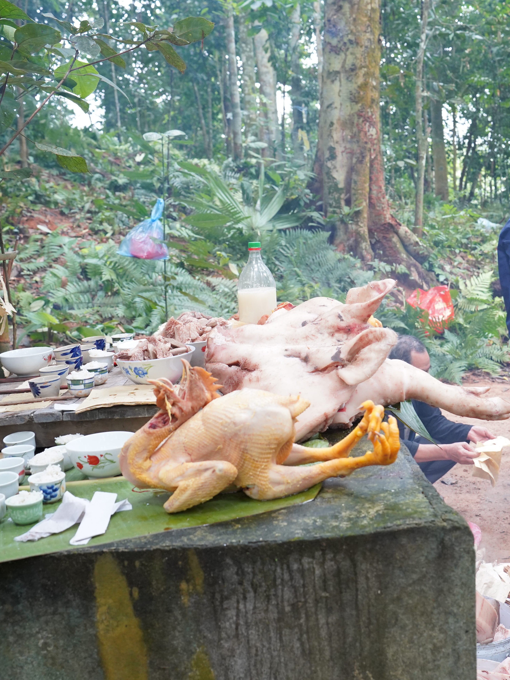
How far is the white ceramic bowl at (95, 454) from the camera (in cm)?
142.5
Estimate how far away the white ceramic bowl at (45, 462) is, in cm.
141.3
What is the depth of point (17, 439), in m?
1.494
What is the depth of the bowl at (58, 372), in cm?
177.4
